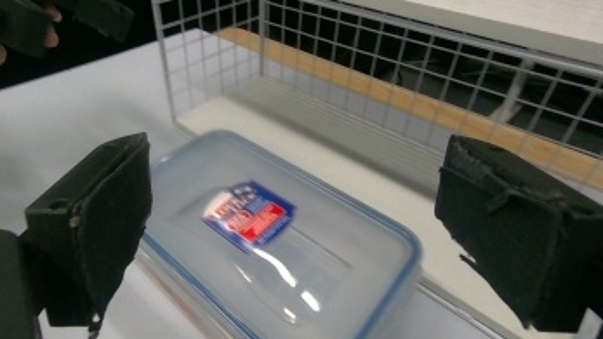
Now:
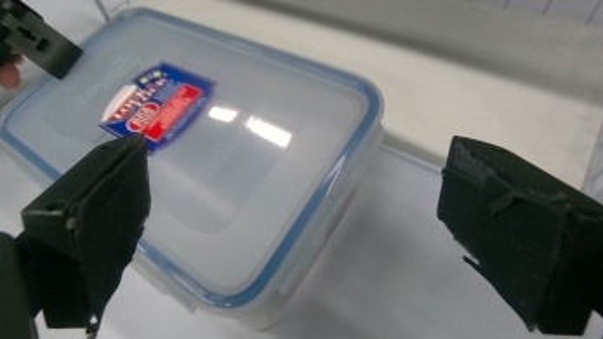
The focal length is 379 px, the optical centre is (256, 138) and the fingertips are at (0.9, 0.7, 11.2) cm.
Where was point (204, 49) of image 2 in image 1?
[283, 175]
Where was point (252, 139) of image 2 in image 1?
[324, 261]
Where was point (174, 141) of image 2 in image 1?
[265, 246]
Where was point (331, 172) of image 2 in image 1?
[382, 301]
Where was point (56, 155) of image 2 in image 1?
[168, 242]
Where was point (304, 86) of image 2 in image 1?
[362, 225]
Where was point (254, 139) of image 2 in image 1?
[326, 261]
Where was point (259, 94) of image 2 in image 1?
[330, 225]
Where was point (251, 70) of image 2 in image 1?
[321, 202]
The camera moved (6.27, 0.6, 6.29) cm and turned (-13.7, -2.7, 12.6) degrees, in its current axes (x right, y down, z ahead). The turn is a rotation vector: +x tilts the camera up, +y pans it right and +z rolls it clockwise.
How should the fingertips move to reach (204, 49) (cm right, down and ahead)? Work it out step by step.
Match in image 1: (283, 175)
Lens distortion: small
Without the rotation = (283, 175) rotated by (13.7, 2.7, -12.6) degrees = (299, 76)
Parallax in x = 299 - 204 = 95 px
Pixels from centre = 299 - 256 = 43 px
Depth = (focal length × move right - pixels from centre × move ahead) / parallax = (379 × 6.27 - 43 × 6.29) / 95 = (2376.33 - 270.47) / 95 = 2105.86 / 95 = 22.2 cm
Right of the camera = (x - centre x) × depth / focal length = (204 - 256) × 22.2 / 379 = -3.0 cm
Down from the camera = (y - centre y) × depth / focal length = (49 - 138) × 22.2 / 379 = -5.2 cm
Offset = (right, down, depth) - fingertips = (-3.0, -5.2, 22.2) - (0.9, 0.7, 11.2) = (-3.9, -5.9, 11.0) cm
Between the fingers? no
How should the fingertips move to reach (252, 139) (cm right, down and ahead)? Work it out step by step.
Match in image 1: (324, 261)
Lens distortion: small
Without the rotation = (324, 261) rotated by (13.7, 2.7, -12.6) degrees = (354, 149)
Parallax in x = 354 - 252 = 102 px
Pixels from centre = 354 - 256 = 98 px
Depth = (focal length × move right - pixels from centre × move ahead) / parallax = (379 × 6.27 - 98 × 6.29) / 102 = (2376.33 - 616.42) / 102 = 1759.91 / 102 = 17.3 cm
Right of the camera = (x - centre x) × depth / focal length = (252 - 256) × 17.3 / 379 = -0.2 cm
Down from the camera = (y - centre y) × depth / focal length = (139 - 138) × 17.3 / 379 = 0.0 cm
Offset = (right, down, depth) - fingertips = (-0.2, 0.0, 17.3) - (0.9, 0.7, 11.2) = (-1.1, -0.7, 6.1) cm
Between the fingers? no
